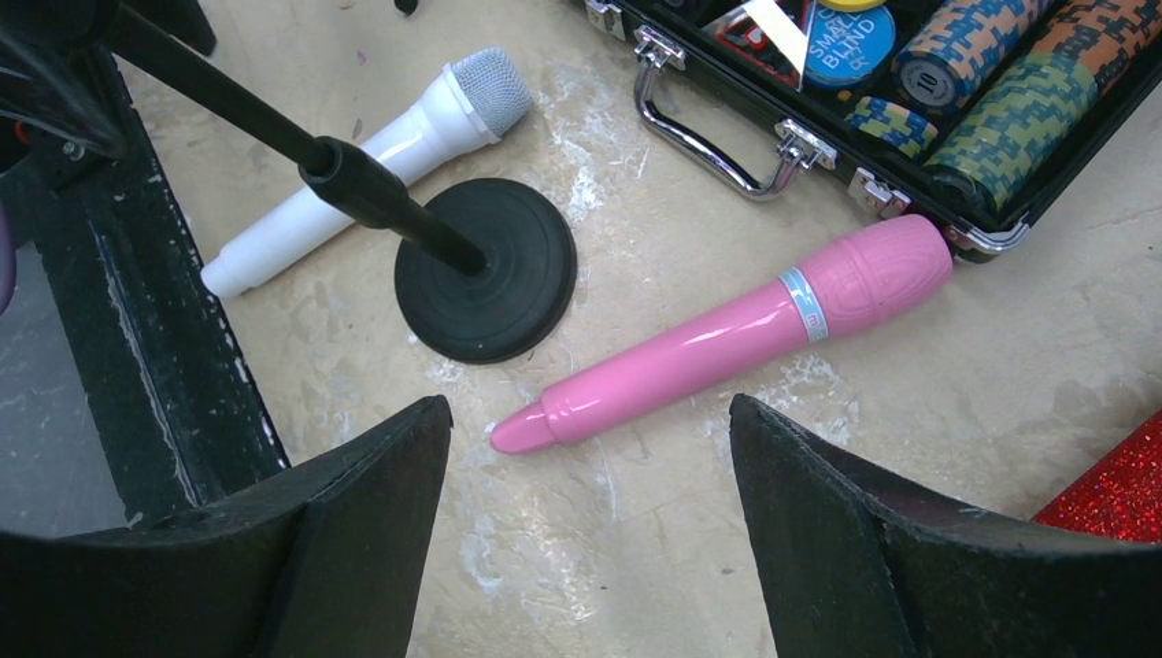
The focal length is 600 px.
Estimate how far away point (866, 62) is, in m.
0.304
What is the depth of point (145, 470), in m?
0.375
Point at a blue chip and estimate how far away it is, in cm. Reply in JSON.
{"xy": [853, 34], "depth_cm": 30.7}
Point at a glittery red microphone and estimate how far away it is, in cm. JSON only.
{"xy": [1107, 506], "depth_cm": 23.4}
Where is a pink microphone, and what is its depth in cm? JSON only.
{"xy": [881, 267], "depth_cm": 26.1}
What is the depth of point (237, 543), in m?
0.065
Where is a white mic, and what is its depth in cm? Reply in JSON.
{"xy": [473, 103], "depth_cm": 32.6}
